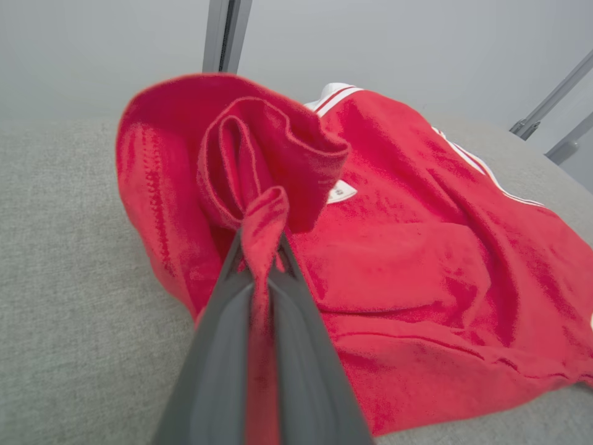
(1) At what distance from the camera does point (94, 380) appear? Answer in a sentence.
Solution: Point (94, 380) has a depth from the camera of 11.6 cm.
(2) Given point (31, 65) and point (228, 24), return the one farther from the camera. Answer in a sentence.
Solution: Of point (31, 65) and point (228, 24), the more remote from the camera is point (228, 24).
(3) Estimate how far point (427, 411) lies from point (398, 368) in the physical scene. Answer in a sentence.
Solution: A string stretched from point (398, 368) to point (427, 411) would measure 2.4 cm.
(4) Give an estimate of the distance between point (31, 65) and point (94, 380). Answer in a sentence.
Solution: As the crow flies, point (31, 65) to point (94, 380) is 48.8 cm.
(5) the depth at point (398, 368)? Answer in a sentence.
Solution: The camera depth at point (398, 368) is 15.4 cm.
